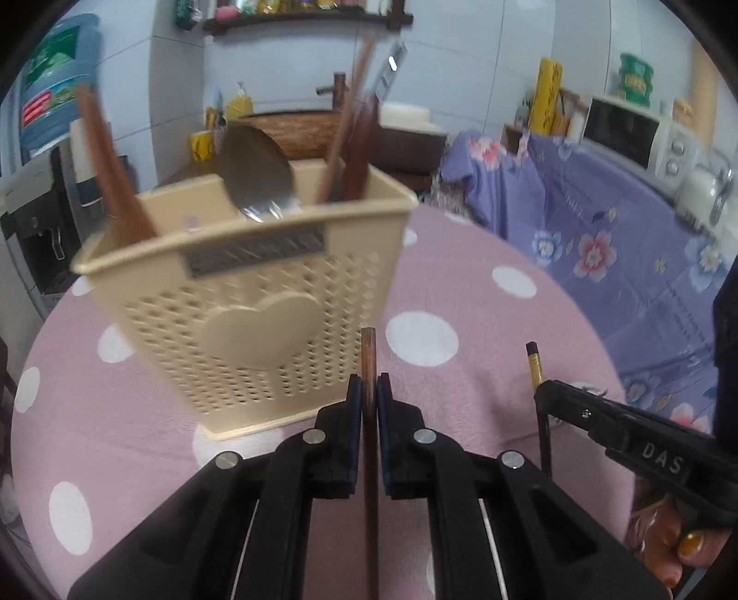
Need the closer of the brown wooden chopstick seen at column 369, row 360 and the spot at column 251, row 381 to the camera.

The brown wooden chopstick seen at column 369, row 360, it seems.

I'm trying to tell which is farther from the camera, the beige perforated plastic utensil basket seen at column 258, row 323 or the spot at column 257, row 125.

The more distant is the spot at column 257, row 125.

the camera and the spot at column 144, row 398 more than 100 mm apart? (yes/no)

Yes

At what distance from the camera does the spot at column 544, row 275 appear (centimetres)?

Looks like 38.0 cm.

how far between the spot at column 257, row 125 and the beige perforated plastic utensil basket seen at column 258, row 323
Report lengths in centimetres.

Around 68.1 cm, point to point.

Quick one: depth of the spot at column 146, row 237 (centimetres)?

The camera is 11.1 cm from the spot at column 146, row 237.

